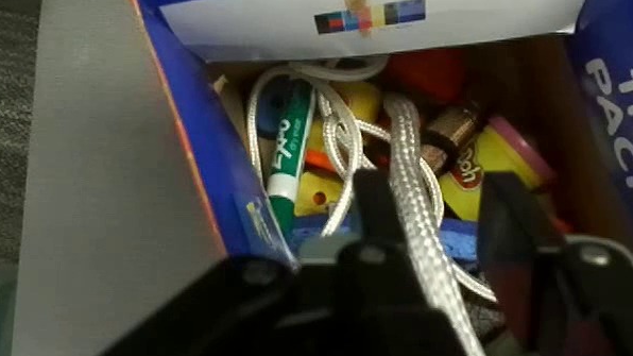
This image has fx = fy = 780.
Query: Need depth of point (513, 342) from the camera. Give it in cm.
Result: About 41.0 cm.
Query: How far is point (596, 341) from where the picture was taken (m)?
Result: About 0.106 m.
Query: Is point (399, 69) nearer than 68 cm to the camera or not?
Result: Yes.
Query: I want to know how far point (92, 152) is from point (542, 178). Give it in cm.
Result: About 26.7 cm.
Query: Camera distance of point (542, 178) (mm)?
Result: About 427 mm.
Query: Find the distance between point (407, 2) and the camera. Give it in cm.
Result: About 28.2 cm.
